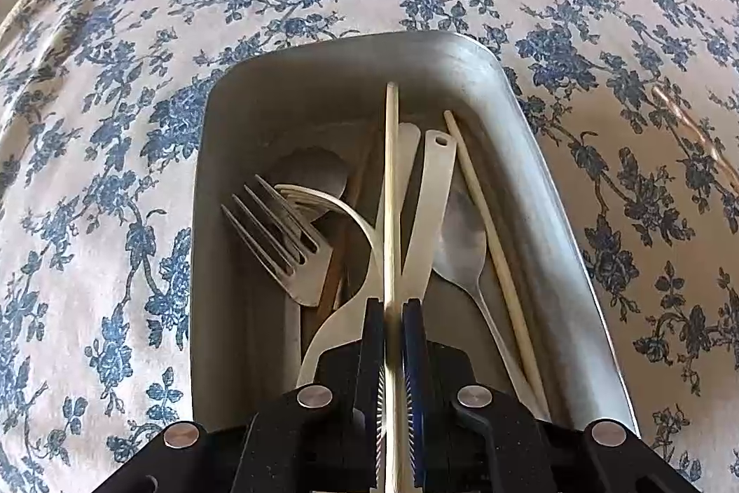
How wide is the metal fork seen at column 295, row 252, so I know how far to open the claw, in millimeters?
26 mm

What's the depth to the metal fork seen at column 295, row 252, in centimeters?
17.2 cm

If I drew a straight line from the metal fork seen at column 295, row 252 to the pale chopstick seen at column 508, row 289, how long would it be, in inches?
3.5 in

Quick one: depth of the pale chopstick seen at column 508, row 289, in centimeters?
17.1 cm

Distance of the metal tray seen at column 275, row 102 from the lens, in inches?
7.6 in

